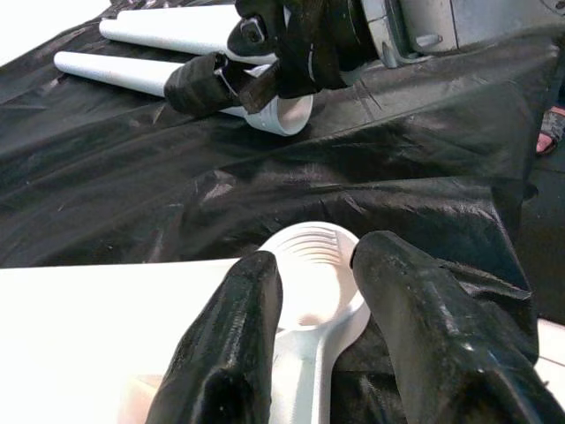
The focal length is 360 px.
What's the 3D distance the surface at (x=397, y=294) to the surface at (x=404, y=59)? around 13.5 cm
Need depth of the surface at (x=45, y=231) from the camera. around 26.4 cm
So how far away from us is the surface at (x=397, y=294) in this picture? around 7.6 cm
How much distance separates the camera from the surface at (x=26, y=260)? around 24.8 cm
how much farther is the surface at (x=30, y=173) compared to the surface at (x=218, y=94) around 8.8 cm
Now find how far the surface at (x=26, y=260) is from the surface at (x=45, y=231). around 2.5 cm
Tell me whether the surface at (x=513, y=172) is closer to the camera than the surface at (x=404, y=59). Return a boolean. false
